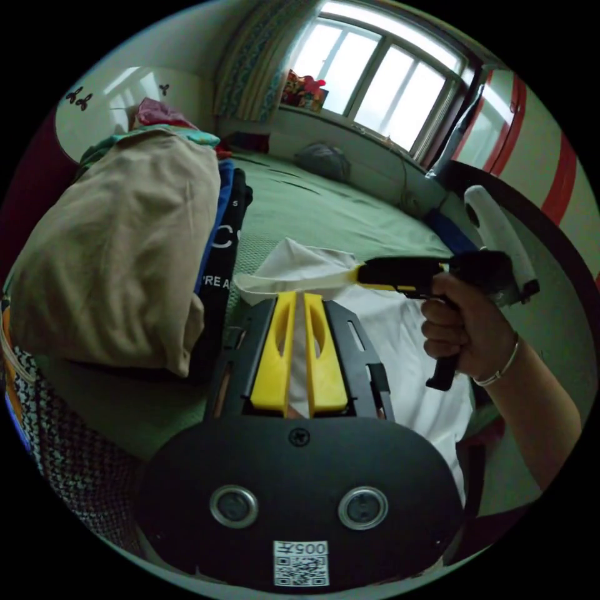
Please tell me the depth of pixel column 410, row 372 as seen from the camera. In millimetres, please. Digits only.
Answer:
340
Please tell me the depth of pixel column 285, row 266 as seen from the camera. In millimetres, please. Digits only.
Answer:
369
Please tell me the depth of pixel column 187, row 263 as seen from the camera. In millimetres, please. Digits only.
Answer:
172
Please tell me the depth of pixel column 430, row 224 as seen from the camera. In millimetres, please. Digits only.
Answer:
1528
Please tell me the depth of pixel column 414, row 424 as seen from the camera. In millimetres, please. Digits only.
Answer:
261
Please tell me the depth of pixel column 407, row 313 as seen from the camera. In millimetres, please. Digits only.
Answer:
442
